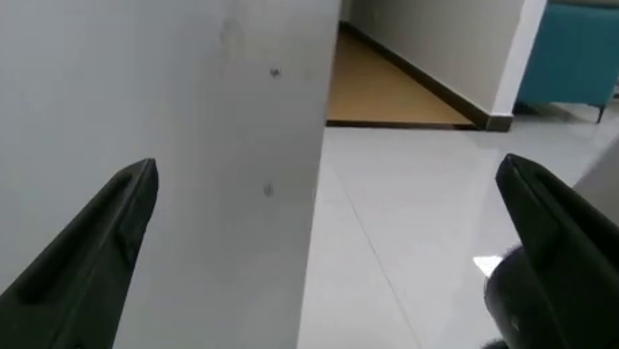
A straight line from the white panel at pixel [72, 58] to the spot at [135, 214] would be 26.5 centimetres long.
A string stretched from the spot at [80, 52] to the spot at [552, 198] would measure 32.6 centimetres.
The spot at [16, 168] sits 34.2 centimetres from the camera.
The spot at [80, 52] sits 32.3 centimetres from the camera.
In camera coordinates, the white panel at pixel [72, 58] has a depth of 32.3 centimetres.
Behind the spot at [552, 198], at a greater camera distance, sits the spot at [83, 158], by 24.0 centimetres.
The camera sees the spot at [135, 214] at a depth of 11.2 centimetres.
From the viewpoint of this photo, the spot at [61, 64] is 32.2 centimetres away.
